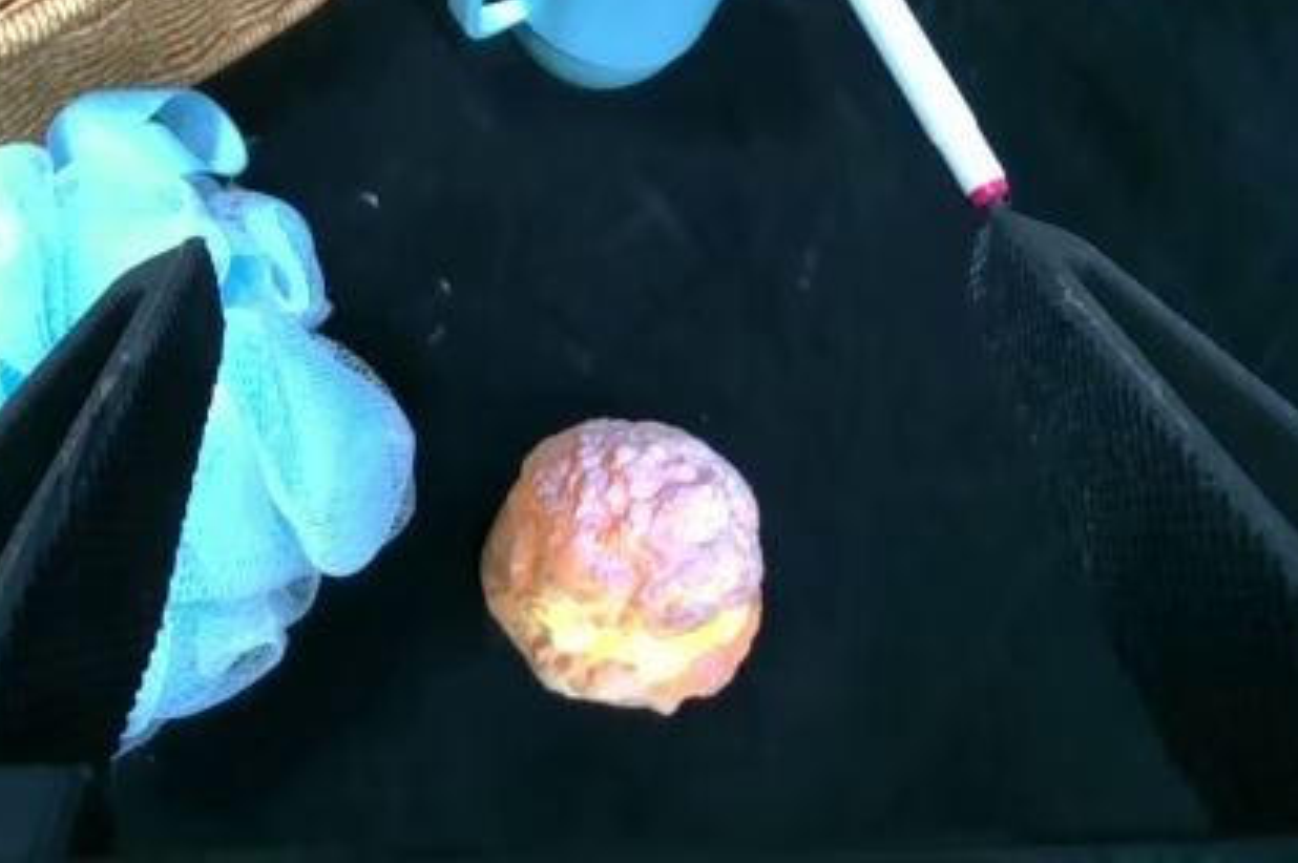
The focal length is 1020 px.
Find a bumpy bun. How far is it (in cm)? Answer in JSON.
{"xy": [619, 559], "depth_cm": 24.8}
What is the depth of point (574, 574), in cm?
25.1
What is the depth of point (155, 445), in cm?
10.2
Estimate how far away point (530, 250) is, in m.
0.33
